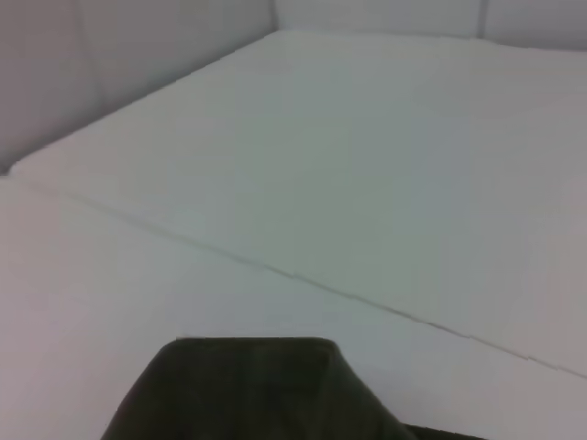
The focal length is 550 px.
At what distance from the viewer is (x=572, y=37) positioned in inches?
31.18

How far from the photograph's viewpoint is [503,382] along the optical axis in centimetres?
33.8

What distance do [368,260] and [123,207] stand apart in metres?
0.28

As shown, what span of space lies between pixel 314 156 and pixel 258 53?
16.99 inches

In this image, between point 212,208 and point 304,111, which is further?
point 304,111

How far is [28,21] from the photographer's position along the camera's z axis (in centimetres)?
72.5

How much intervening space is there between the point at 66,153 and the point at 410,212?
47.8 cm

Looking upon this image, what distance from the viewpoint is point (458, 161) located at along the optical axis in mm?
571

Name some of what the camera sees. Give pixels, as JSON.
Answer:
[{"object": "shirt", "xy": [257, 390]}]

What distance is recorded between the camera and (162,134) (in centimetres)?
74.8

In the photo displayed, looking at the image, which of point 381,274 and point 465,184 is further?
point 465,184

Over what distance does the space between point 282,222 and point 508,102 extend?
1.116ft

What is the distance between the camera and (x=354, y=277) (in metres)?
0.44

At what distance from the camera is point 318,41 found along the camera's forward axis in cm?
99.2

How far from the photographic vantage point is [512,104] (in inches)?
26.34

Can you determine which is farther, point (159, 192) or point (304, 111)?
point (304, 111)

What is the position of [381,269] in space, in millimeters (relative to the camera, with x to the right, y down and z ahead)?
(66, 38, 446)

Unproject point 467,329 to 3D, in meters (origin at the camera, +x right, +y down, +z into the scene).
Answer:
(0.114, 0.073, 0.378)
